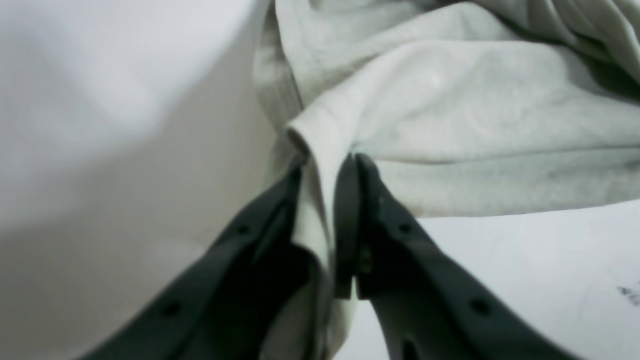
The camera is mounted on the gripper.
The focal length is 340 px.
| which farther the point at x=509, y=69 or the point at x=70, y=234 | The point at x=70, y=234 |
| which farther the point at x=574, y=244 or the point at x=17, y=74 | The point at x=17, y=74 |
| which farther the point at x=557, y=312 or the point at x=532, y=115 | The point at x=557, y=312 |
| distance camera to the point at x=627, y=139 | 0.17 m |
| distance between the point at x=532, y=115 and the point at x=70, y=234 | 0.29 m |
